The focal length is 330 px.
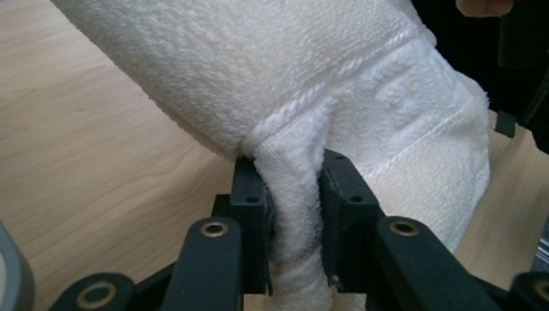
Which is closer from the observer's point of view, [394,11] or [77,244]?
[394,11]

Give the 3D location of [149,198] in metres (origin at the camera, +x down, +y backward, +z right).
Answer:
(0.032, -0.243, -0.093)

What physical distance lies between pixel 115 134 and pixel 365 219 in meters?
0.259

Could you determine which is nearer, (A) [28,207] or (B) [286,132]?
(B) [286,132]

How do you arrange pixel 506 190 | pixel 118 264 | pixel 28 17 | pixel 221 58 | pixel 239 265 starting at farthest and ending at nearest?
pixel 28 17, pixel 506 190, pixel 118 264, pixel 221 58, pixel 239 265

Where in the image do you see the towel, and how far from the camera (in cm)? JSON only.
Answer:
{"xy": [299, 72], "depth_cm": 9.2}

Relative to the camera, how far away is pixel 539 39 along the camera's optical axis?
0.672ft

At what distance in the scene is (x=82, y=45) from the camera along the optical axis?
357 millimetres

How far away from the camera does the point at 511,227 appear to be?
0.951ft

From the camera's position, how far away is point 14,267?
114 mm

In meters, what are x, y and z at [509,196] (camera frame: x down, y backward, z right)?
(0.038, -0.316, 0.216)

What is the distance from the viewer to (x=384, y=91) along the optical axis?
115 mm

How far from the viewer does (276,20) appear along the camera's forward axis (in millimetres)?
90

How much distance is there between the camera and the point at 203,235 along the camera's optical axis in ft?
0.218

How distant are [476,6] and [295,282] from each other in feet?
0.655

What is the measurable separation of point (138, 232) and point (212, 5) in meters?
0.186

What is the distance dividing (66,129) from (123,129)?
4.6 centimetres

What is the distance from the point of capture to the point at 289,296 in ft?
0.292
